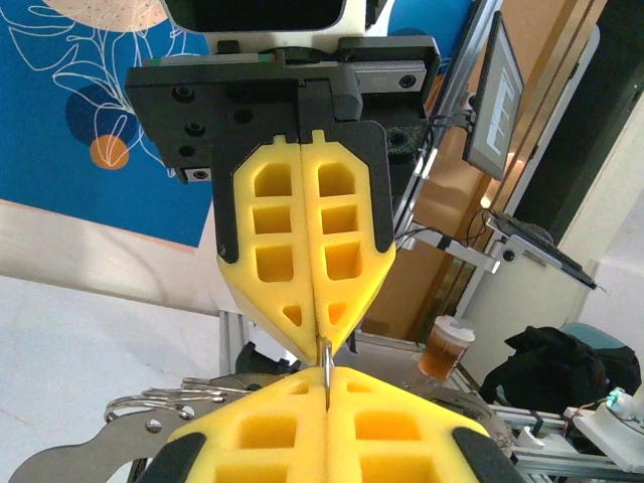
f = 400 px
In the actual world, pixel (85,93) is how far from pixel (153,325)? Roughly is fine. Approximately 41 centimetres.
Check: pixel (497,348) nearer than 300 centimetres to camera? Yes.
Let me know the depth of pixel (85,93). Roughly is fine. Approximately 65 centimetres.
distance from camera to pixel (68,383)? Roughly is fine. Approximately 52 centimetres.
What is the depth value of pixel (502,274)? Roughly is fine. Approximately 235 centimetres.
Between pixel (258,55) and pixel (130,144), which is further from where the shot was taken? Pixel (130,144).
